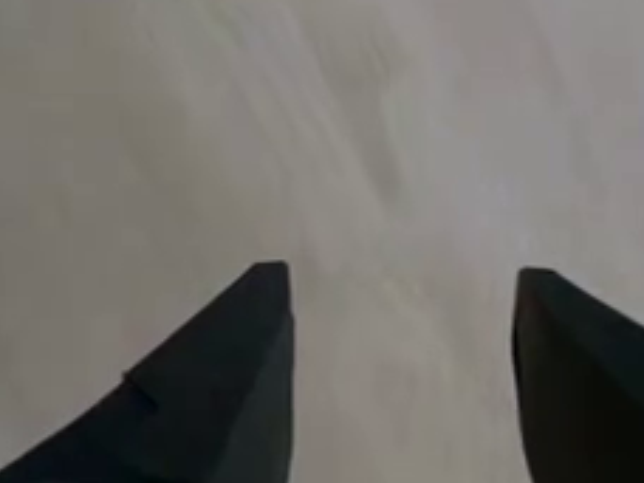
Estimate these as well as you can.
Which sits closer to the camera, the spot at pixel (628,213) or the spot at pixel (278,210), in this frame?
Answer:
The spot at pixel (278,210)
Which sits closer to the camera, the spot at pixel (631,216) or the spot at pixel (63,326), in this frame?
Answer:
The spot at pixel (63,326)
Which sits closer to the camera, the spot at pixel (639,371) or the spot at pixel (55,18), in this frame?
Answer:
The spot at pixel (639,371)
